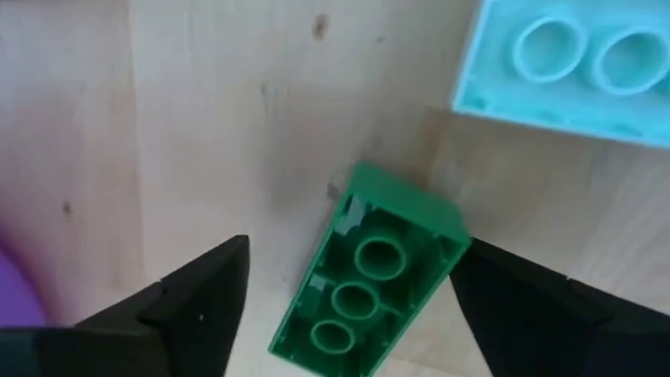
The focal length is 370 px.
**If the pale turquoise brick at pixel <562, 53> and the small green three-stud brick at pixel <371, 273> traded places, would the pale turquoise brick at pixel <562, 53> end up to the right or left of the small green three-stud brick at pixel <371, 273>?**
left

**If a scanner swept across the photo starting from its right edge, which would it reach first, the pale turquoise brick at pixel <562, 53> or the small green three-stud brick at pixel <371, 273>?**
the pale turquoise brick

